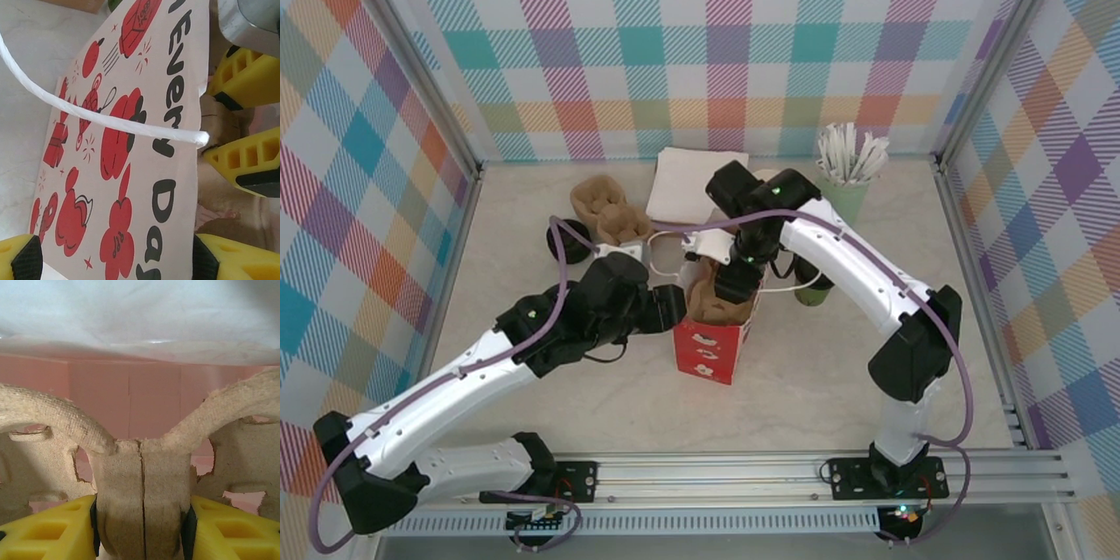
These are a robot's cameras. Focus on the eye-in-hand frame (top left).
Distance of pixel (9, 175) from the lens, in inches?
Close to 11.6 inches.
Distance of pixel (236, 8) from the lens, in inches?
Close to 3.2 inches.
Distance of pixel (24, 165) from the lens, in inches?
Close to 12.0 inches.
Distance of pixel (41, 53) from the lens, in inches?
Close to 13.8 inches.
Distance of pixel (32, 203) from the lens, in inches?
Close to 11.8 inches.
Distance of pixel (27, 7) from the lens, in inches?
Close to 14.0 inches.
